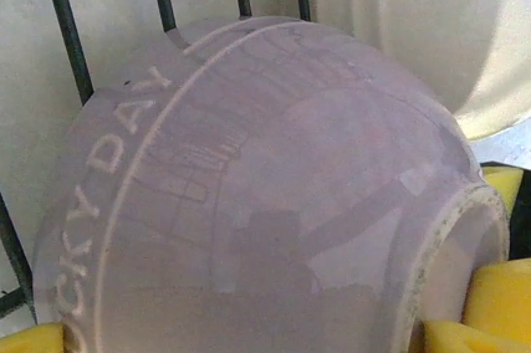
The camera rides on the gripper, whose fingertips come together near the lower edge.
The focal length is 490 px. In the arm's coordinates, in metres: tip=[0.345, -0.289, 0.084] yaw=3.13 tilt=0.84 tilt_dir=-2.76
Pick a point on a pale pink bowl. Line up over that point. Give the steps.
Pale pink bowl: at (259, 241)
Where the gripper would land: (244, 351)
Error right in the image: about -0.004 m
Error up in the image: about 0.025 m
Image right, in the arm's axes = (cos(yaw), sin(yaw)) = (cos(3.13), sin(3.13)) = (-1.000, 0.012)
Image up, in the arm's axes = (-sin(yaw), cos(yaw)) = (-0.012, -1.000)
Move = error right * image right + error up * image up = -0.004 * (-1.000, 0.012) + 0.025 * (-0.012, -1.000) = (0.004, -0.025) m
New position = tip + move = (0.345, -0.289) + (0.004, -0.025) = (0.349, -0.314) m
Distance to move = sqrt(0.004^2 + (-0.025)^2) = 0.025 m
Lined up to begin with (within 0.02 m)? 0.025 >= 0.02, so no
